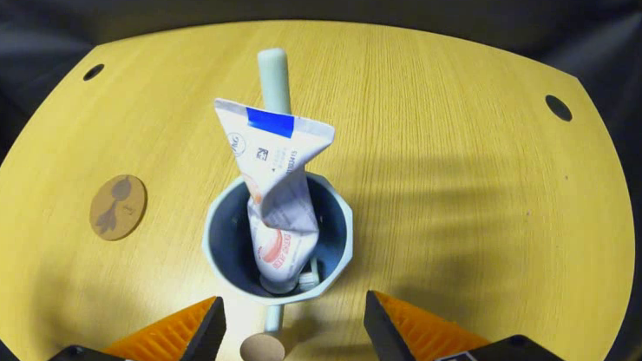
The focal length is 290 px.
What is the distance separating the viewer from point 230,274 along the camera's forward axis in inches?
4.97

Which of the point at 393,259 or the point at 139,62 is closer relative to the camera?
the point at 393,259

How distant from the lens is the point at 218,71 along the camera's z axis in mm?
338

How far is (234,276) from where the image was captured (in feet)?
0.428

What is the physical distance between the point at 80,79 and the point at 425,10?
671mm

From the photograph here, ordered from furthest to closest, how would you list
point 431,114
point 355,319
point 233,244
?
point 431,114
point 355,319
point 233,244

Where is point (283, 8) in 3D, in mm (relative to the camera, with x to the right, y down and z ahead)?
(-55, -327, 378)

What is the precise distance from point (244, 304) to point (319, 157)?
0.537 ft

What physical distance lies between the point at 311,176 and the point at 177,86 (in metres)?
0.304

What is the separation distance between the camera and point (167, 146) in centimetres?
27.6

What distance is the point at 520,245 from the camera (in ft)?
0.694

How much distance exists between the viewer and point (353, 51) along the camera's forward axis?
350mm

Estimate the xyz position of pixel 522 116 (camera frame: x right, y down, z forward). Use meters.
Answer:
(0.273, -0.095, 0.291)

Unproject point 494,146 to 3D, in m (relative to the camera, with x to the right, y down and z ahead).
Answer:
(0.197, -0.043, 0.267)

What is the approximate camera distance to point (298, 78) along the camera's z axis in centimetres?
32.2

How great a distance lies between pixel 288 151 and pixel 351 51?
321 millimetres

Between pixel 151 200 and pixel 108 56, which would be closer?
pixel 151 200

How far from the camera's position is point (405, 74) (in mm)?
324

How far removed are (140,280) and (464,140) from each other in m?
0.364

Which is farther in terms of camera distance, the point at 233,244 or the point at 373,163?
the point at 373,163

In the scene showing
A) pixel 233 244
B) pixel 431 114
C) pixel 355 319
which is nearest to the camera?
pixel 233 244

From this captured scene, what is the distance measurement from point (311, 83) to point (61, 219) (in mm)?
375

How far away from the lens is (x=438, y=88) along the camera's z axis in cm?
31.0
